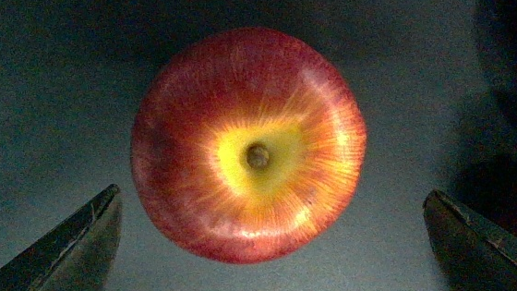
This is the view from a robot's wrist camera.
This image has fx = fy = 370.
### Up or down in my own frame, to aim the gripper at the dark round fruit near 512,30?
up

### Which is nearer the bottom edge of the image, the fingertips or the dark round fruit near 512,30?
the fingertips

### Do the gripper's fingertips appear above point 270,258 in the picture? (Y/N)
Y

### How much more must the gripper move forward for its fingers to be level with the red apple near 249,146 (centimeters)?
about 0.7 cm

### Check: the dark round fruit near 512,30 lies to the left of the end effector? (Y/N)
N

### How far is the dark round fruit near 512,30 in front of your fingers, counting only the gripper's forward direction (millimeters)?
about 84 mm

